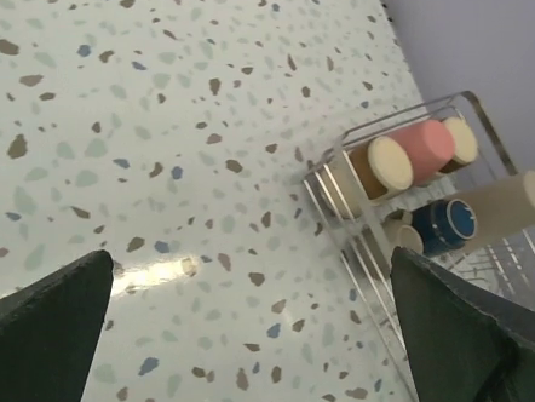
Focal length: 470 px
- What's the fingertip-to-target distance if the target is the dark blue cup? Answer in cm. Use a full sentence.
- The Euclidean distance from the gripper fingertips to the dark blue cup is 44.8 centimetres.
